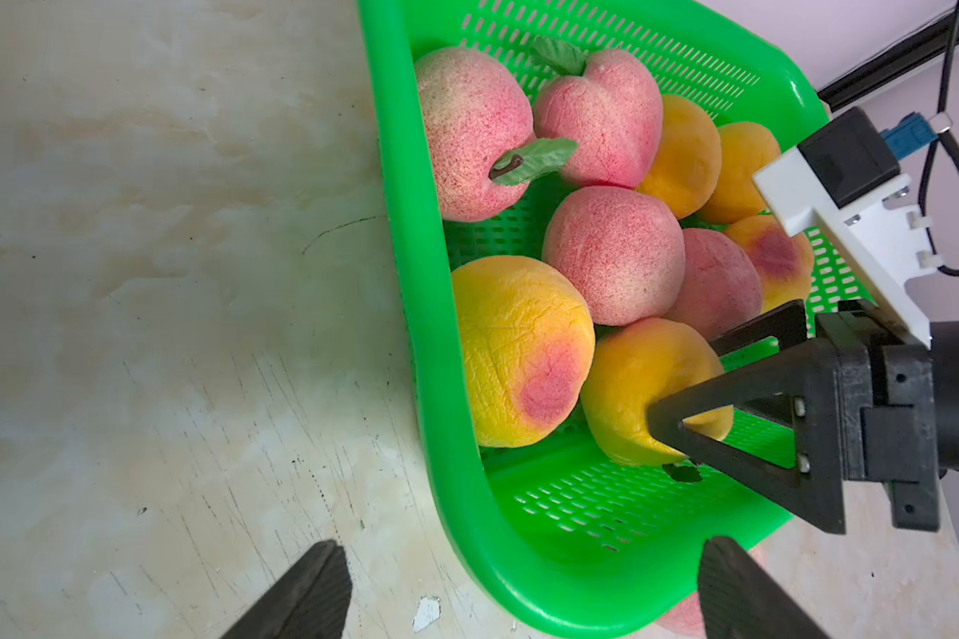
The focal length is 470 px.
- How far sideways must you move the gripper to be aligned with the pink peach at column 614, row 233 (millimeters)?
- 47 millimeters right.
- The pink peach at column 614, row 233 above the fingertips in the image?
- Yes.
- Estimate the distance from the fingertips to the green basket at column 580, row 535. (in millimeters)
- 95 millimeters.
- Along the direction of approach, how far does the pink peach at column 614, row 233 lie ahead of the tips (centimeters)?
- 15.6 centimeters.
